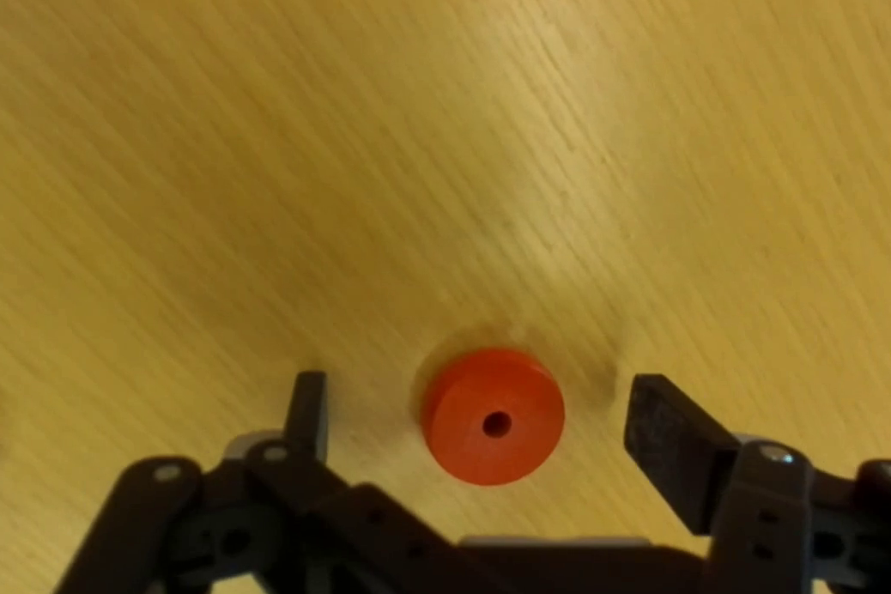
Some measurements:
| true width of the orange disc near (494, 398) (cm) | 3.7 |
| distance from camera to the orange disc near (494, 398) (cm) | 16.0 |
